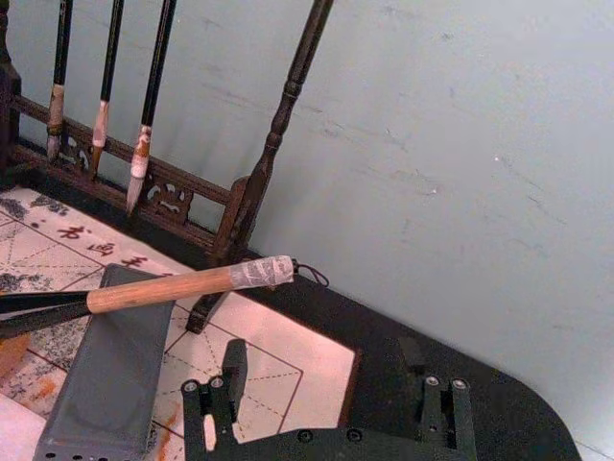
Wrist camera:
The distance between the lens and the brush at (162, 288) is 19.8 cm.
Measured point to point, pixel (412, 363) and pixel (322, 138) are 28.7 cm apart.
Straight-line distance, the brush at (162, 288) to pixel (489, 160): 31.1 cm.
